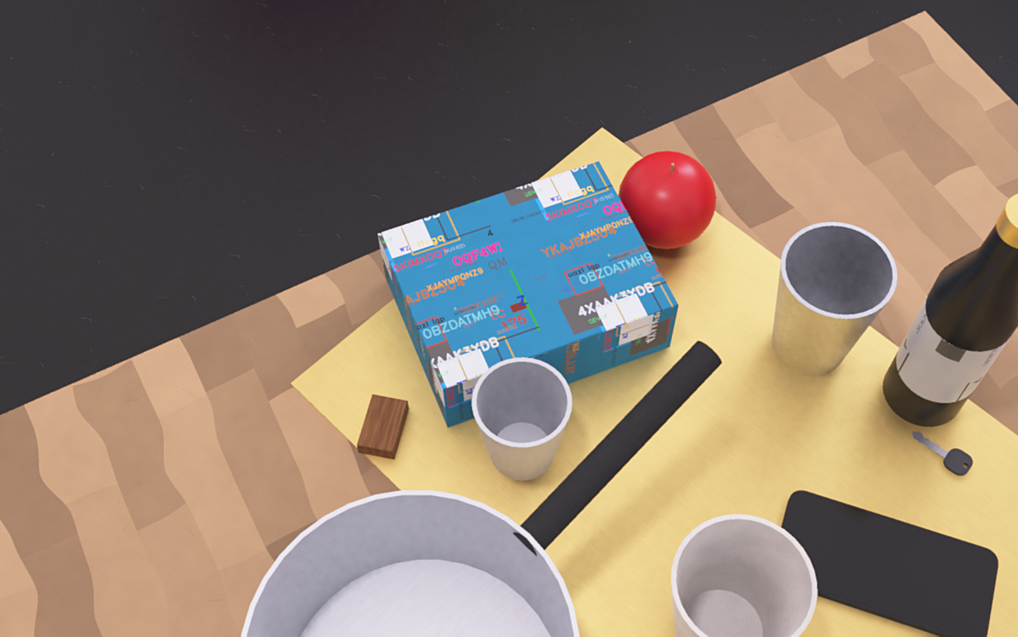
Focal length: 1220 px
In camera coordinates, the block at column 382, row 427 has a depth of 89.9 centimetres.
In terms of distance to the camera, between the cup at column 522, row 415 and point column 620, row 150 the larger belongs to point column 620, row 150.
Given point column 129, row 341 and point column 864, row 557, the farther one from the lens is point column 129, row 341.
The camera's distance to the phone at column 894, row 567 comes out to 84.7 centimetres.
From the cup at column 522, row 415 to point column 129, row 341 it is 98.5 centimetres.
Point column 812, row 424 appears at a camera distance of 91.3 centimetres.
